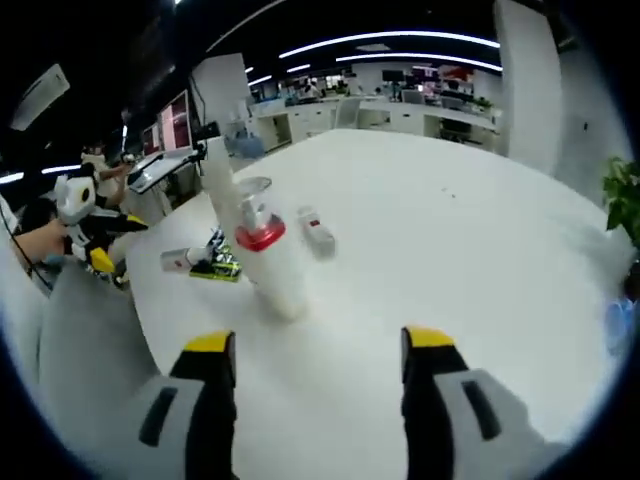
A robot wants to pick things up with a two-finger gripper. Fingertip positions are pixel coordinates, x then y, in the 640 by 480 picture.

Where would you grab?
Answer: [[300, 244], [342, 238]]

